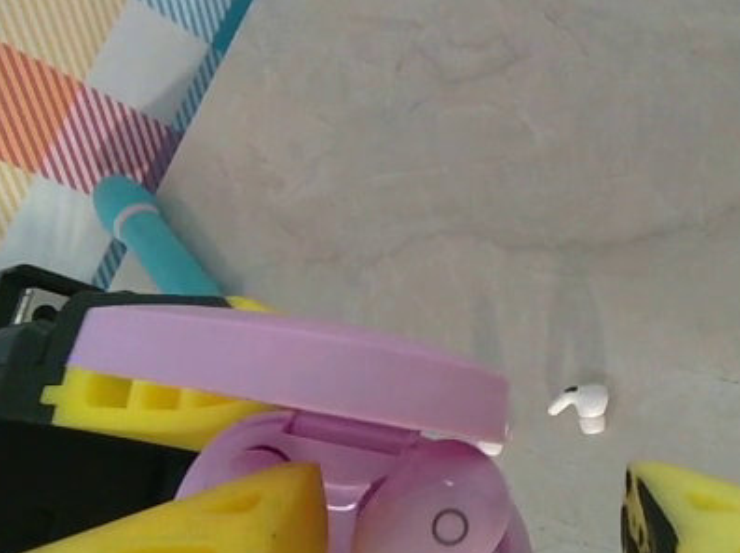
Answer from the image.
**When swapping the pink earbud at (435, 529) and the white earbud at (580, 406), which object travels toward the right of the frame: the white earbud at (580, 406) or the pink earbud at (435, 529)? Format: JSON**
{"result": "the pink earbud"}

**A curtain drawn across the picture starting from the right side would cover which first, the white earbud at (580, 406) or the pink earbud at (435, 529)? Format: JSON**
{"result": "the white earbud"}

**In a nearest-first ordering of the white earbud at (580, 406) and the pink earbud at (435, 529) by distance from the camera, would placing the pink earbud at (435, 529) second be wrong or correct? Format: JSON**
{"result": "wrong"}

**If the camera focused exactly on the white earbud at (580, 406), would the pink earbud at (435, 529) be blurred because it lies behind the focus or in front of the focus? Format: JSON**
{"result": "in front of the focus"}

